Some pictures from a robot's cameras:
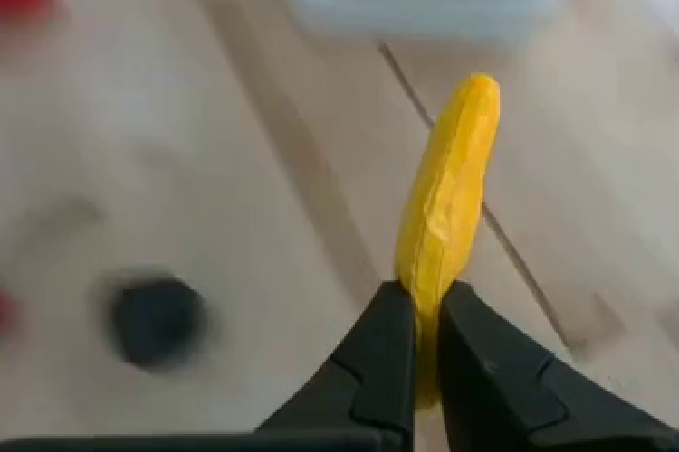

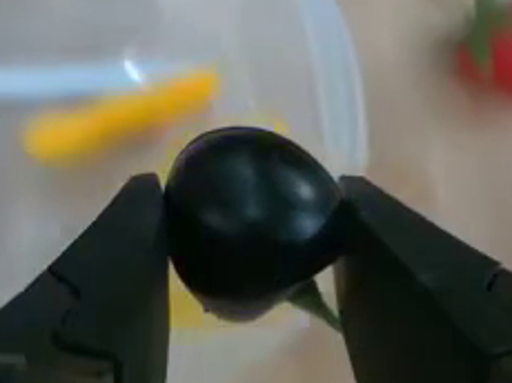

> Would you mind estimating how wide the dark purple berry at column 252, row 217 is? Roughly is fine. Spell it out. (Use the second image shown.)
Twenty-five millimetres
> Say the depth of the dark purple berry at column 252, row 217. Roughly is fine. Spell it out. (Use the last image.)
Ninety-four millimetres
